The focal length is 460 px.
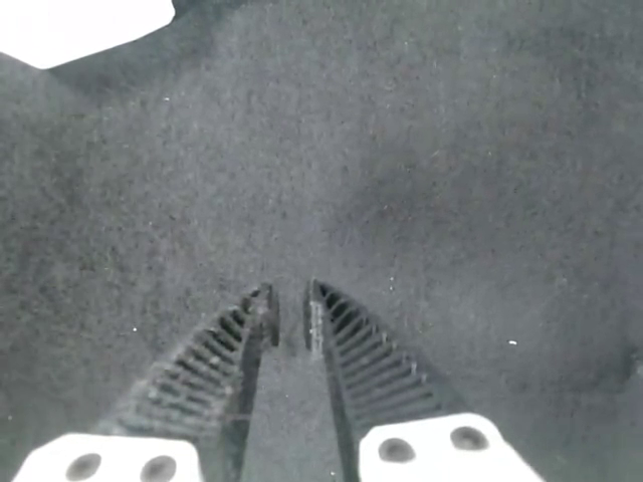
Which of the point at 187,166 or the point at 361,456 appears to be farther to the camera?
the point at 187,166

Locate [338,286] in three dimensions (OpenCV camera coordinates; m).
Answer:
(0.008, 0.019, 0.165)

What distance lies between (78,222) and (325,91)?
96 mm

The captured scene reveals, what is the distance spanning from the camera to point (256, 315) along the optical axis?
11.3 cm

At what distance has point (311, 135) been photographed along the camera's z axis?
0.155 metres

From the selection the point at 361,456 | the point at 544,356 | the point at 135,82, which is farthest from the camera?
the point at 544,356

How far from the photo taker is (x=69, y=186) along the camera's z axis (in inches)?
6.16

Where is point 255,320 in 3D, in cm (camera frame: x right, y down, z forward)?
(-1.5, 2.1, 11.1)

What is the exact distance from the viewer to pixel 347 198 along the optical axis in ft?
0.522

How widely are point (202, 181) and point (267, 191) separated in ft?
0.074

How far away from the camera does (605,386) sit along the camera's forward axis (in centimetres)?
17.4

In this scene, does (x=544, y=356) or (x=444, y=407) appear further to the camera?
(x=544, y=356)

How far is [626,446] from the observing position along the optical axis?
0.179 meters

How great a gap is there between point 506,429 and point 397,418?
117 mm

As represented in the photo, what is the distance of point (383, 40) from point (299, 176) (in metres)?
0.052

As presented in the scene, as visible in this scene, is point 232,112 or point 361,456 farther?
point 232,112

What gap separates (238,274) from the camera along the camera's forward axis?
0.536 feet

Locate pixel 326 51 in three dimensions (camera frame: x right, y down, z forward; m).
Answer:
(0.003, -0.060, 0.150)

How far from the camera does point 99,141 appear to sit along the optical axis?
154 millimetres

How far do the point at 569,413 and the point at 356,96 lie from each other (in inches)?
5.66

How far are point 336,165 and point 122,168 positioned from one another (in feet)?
0.239

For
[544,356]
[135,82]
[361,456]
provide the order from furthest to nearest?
[544,356] → [135,82] → [361,456]

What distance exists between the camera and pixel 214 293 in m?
0.164
